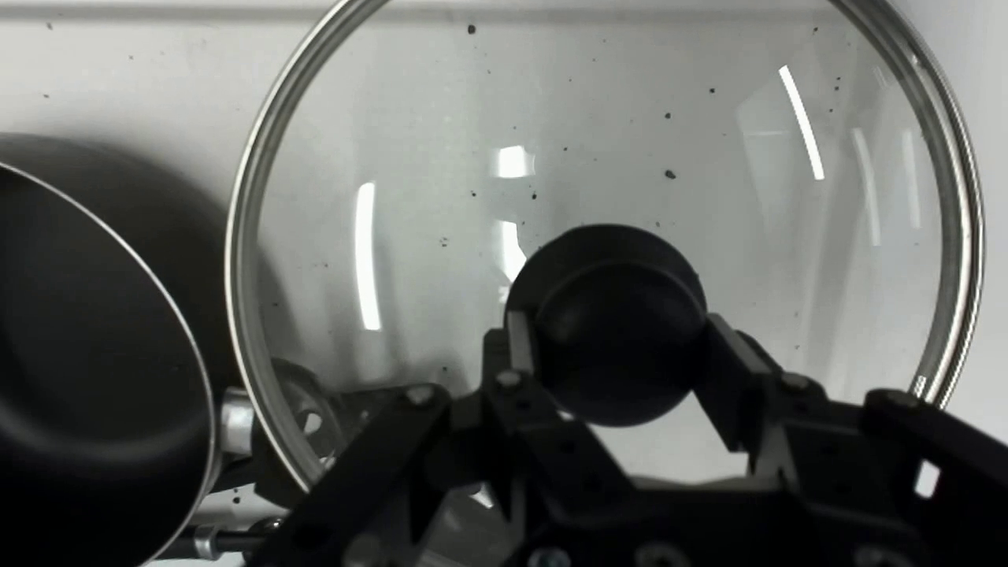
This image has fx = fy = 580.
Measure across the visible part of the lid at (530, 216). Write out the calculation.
Real size ≈ 25.4 cm
Endpoints: (229, 256), (971, 160)
Size in the image = √((971 - 229)² + (256 - 160)²) = 748 px
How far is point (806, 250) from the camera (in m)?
0.364
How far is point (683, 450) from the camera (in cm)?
40.8
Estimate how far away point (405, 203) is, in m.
0.358
